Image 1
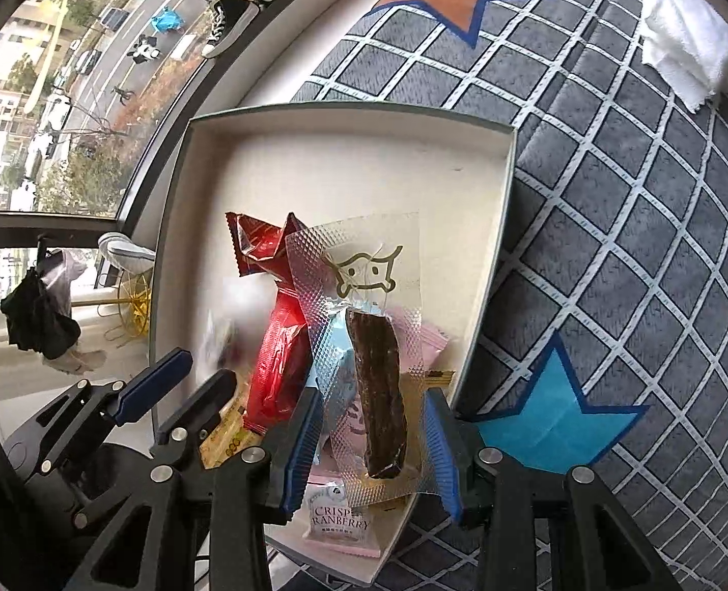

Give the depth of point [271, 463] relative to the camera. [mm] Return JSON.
{"estimate_mm": 71}

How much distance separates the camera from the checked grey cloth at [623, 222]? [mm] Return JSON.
{"estimate_mm": 121}

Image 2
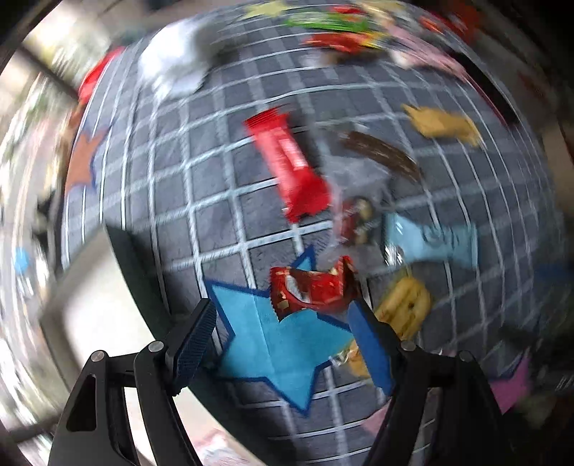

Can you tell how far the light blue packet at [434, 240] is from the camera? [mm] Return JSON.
{"estimate_mm": 134}

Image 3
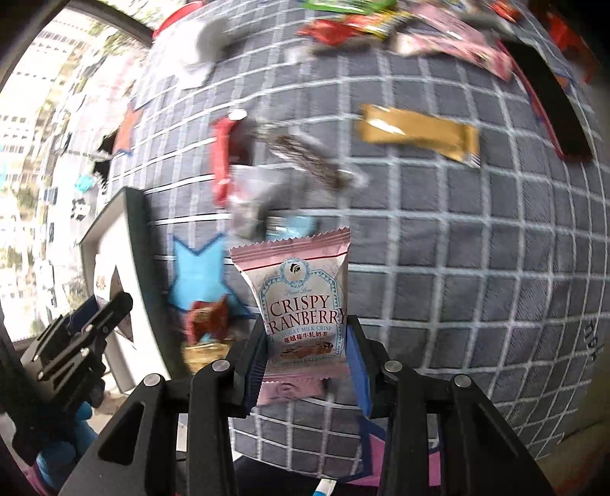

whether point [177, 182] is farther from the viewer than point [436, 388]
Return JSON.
{"estimate": true}

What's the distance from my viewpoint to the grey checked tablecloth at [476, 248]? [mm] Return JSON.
{"estimate_mm": 169}

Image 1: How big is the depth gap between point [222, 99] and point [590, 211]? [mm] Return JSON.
{"estimate_mm": 681}

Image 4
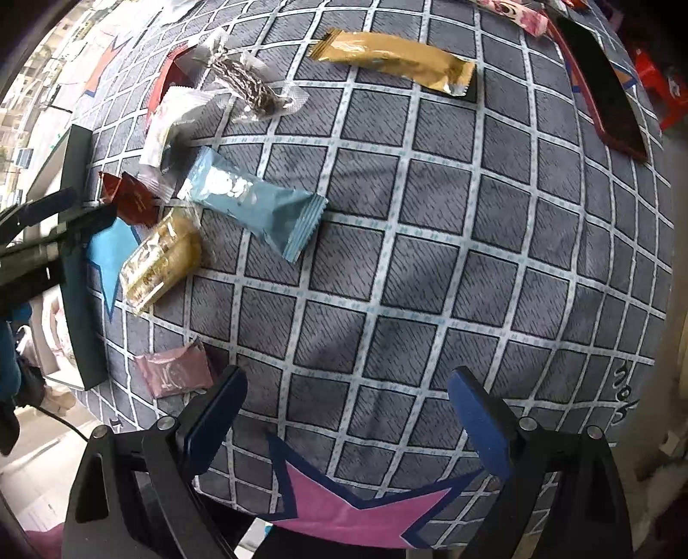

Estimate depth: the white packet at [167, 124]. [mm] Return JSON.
{"estimate_mm": 123}

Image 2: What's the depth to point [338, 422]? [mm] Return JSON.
{"estimate_mm": 131}

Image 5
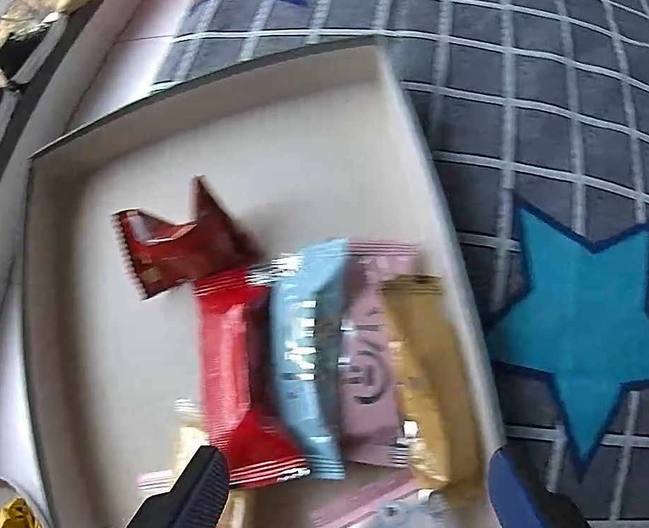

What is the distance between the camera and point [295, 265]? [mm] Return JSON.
{"estimate_mm": 182}

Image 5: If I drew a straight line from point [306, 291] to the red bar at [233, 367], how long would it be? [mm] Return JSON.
{"estimate_mm": 40}

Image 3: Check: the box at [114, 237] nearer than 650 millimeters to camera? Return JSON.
{"estimate": true}

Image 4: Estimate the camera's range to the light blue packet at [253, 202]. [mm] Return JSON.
{"estimate_mm": 126}

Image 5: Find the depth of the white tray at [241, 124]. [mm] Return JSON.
{"estimate_mm": 217}

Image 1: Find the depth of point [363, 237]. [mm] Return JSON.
{"estimate_mm": 109}

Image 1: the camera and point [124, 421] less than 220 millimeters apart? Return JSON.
{"estimate": true}

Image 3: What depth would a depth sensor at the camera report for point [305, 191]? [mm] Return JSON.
{"estimate_mm": 214}

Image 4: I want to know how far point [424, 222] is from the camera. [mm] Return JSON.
{"estimate_mm": 121}

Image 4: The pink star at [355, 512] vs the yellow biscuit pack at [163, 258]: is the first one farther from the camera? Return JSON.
{"estimate": true}

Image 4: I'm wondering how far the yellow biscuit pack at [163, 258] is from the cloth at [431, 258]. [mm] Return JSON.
{"estimate_mm": 151}

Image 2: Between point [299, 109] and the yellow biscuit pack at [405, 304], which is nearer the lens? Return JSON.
{"estimate": "yellow biscuit pack at [405, 304]"}

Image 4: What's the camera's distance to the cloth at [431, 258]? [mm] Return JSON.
{"estimate_mm": 123}

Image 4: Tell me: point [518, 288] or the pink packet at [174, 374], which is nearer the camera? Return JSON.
{"estimate": "point [518, 288]"}

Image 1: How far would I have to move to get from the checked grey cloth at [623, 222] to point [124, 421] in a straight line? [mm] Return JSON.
{"estimate_mm": 268}

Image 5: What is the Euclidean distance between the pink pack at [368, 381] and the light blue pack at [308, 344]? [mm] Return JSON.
{"estimate_mm": 26}

